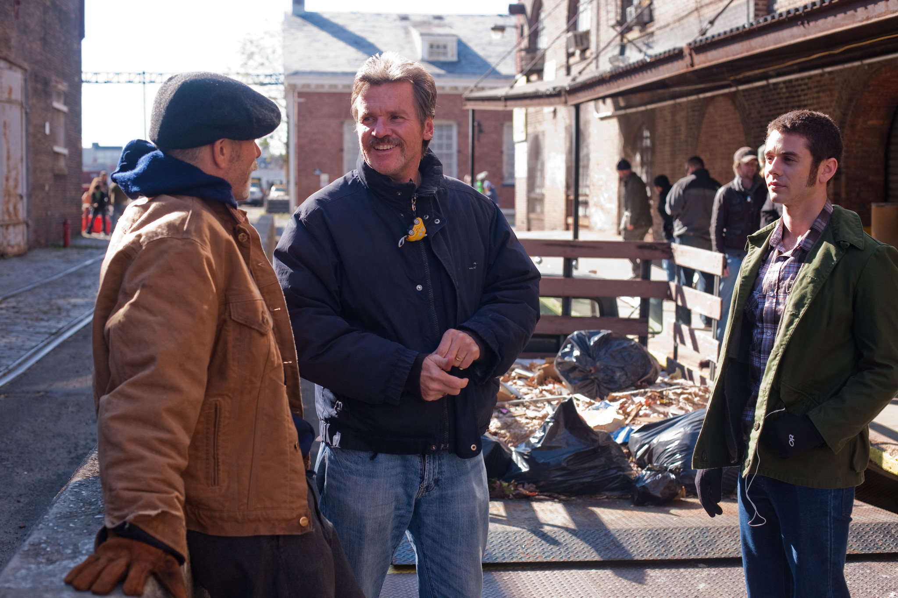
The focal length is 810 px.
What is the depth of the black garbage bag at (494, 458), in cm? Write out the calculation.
Opposite edges: (488, 434), (492, 478)
True size ≈ 26.1 cm
Apparent size = √((492 − 488)² + (478 − 434)²) = 44 px
Depth = focal length × true size / apparent size = 810 × 26.1 / 44 = 480.5 cm
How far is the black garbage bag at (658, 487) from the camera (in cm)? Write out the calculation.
Opposite edges: (631, 491), (685, 491)
True size ≈ 30.3 cm
Apparent size = 685 − 631 = 54 px
Depth = focal length × true size / apparent size = 810 × 30.3 / 54 = 454.5 cm
